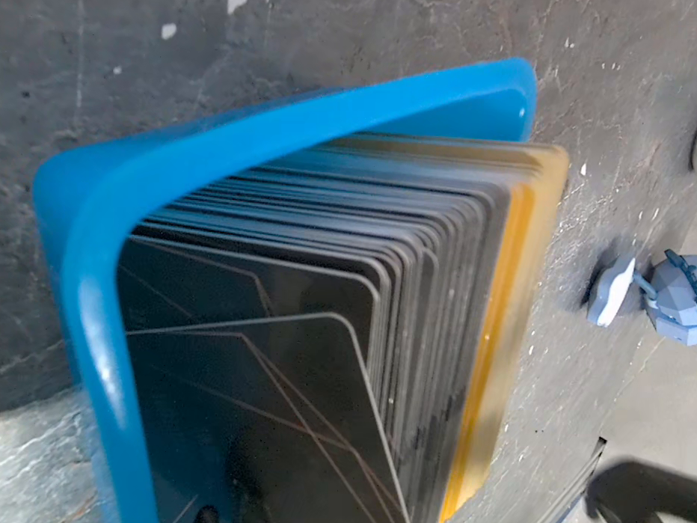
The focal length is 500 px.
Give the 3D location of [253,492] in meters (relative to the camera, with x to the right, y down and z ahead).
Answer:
(-0.018, 0.039, 0.091)

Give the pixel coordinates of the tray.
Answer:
[106, 304]

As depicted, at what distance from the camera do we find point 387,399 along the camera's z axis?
87 millimetres

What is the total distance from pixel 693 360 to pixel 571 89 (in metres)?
0.562

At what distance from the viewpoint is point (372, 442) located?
3.15 inches

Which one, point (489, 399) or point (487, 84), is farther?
point (489, 399)

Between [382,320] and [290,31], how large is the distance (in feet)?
0.210

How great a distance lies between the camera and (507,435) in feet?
1.203

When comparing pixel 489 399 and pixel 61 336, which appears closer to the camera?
pixel 61 336

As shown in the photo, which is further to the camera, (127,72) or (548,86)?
(548,86)

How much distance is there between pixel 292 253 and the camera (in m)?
0.073

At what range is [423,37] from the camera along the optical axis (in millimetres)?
144

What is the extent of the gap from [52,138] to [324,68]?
0.213ft

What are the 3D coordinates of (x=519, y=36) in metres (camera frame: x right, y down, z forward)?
(0.054, -0.071, 0.185)

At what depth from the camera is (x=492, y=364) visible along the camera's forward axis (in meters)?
0.117

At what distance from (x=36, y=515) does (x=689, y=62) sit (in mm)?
417

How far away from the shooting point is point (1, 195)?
70 millimetres

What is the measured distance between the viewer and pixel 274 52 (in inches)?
4.12

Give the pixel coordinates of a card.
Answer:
(298, 415)
